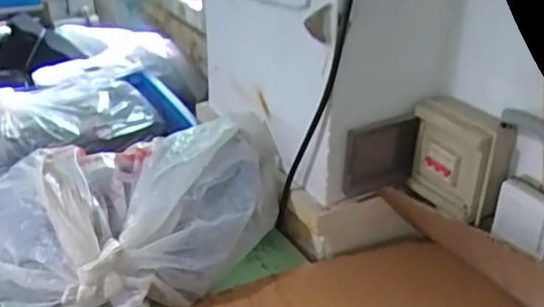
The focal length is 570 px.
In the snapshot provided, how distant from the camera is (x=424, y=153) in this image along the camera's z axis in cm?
85.2

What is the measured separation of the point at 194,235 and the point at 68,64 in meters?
0.828

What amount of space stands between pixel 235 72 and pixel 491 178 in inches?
19.94

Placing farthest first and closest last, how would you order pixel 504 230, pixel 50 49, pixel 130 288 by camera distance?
pixel 50 49 > pixel 504 230 > pixel 130 288

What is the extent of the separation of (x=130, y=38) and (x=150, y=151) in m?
0.689

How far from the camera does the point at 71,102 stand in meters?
1.190

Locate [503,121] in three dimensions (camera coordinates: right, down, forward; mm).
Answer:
(306, -42, 757)

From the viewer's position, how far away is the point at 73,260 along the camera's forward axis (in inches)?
26.86

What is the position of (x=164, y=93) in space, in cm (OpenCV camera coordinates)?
(-27.4, -15.3, 145.7)

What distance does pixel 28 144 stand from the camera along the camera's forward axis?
1.121 meters

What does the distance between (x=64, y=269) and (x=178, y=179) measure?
0.190 metres

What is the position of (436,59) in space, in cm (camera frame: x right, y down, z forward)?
(24.0, -13.7, 83.7)

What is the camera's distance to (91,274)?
0.685 m

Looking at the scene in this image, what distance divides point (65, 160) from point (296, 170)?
0.357 meters

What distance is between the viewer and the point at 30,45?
1423 mm

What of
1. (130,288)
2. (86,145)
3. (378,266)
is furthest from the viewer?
(86,145)

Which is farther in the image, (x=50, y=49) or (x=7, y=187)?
(x=50, y=49)

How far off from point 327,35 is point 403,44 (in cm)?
12.2

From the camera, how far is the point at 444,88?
865mm

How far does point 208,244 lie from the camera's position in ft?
2.518

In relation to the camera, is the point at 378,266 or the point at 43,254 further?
the point at 378,266

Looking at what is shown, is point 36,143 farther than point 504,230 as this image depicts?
Yes

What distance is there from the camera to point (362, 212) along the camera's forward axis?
2.930 ft
